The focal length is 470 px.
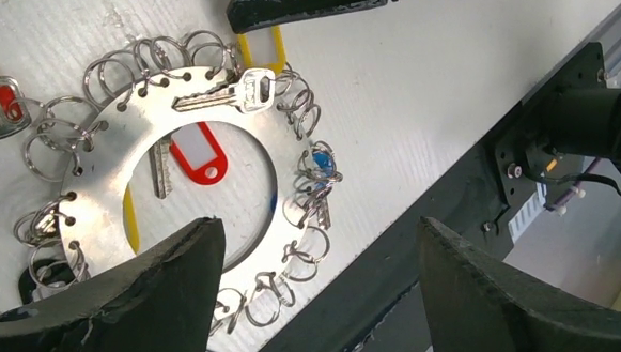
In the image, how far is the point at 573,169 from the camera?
1.538 ft

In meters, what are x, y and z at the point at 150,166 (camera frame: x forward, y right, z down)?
(0.233, -0.080, -0.005)

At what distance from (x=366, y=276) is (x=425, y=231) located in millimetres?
204

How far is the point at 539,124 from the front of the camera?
1.358 feet

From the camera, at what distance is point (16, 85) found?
193 millimetres

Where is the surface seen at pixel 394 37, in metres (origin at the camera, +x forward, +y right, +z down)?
(0.310, 0.057, -0.093)

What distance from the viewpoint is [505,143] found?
393 mm

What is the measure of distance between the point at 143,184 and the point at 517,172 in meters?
0.318

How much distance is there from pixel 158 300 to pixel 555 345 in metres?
0.071

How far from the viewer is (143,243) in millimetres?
236

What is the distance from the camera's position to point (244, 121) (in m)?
0.256

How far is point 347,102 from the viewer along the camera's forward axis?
0.296 metres

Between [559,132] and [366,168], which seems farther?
[559,132]

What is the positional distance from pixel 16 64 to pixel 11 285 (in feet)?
0.315

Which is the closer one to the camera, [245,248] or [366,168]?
[245,248]

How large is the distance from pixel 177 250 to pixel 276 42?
175 mm

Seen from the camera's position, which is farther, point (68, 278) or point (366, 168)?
point (366, 168)

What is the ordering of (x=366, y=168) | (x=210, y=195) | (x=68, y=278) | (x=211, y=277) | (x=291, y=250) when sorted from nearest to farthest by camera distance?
(x=211, y=277), (x=68, y=278), (x=210, y=195), (x=291, y=250), (x=366, y=168)

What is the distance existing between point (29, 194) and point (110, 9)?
90mm

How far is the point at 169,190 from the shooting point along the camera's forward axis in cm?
24.0

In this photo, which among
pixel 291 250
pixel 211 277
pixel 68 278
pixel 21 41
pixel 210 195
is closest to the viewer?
pixel 211 277

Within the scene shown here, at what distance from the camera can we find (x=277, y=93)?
26.6 centimetres

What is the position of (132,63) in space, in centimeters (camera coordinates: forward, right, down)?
(22.0, -8.4, -5.3)
